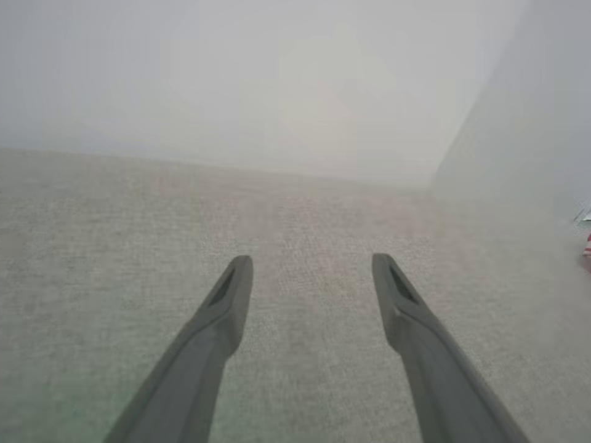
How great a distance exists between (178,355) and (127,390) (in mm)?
73

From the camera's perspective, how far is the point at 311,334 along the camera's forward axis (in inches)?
6.10

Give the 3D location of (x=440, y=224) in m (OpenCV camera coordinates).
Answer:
(0.146, 0.003, 0.296)

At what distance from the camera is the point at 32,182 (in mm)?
212

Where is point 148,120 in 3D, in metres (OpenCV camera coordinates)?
(-0.195, -0.134, 0.407)

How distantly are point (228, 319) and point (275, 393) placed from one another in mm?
68

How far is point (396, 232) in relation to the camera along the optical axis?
0.843 feet

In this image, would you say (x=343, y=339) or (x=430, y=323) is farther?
(x=343, y=339)

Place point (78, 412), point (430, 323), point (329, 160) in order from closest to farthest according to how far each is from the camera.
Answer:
point (430, 323), point (78, 412), point (329, 160)

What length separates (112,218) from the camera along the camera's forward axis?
196 mm

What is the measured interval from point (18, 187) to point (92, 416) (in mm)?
173

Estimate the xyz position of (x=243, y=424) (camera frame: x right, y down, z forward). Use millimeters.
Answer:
(-20, 78, 118)

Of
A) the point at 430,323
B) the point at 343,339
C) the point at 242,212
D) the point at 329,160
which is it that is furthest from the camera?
the point at 329,160

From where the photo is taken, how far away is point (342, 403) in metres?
0.131

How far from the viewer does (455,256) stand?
24.9 centimetres

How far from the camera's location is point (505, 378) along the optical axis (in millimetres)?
159

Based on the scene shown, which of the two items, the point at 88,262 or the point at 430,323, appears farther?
the point at 88,262

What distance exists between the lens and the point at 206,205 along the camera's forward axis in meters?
0.228

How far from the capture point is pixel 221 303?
0.083 metres

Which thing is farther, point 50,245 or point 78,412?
point 50,245

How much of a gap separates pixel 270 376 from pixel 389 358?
0.203 ft

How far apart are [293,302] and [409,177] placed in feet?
1.682

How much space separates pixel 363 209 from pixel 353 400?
0.571 feet
